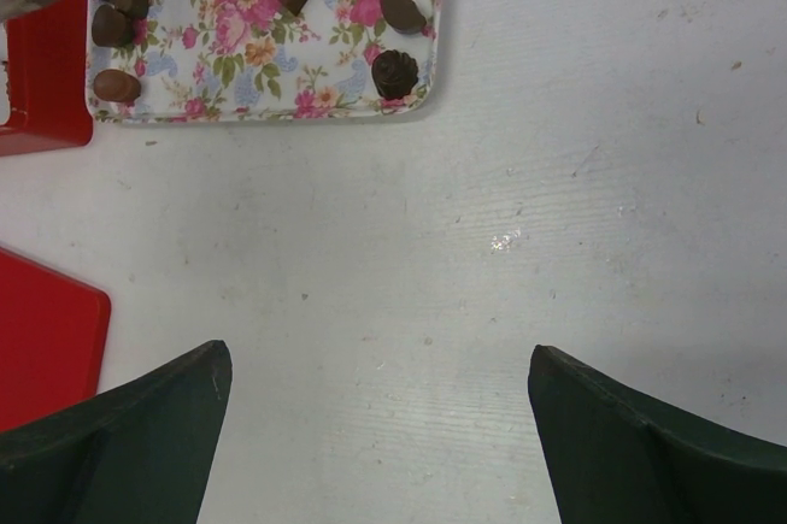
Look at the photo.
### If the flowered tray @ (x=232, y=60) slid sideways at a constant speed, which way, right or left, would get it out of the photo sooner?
Left.

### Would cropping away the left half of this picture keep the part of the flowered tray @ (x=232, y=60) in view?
No.

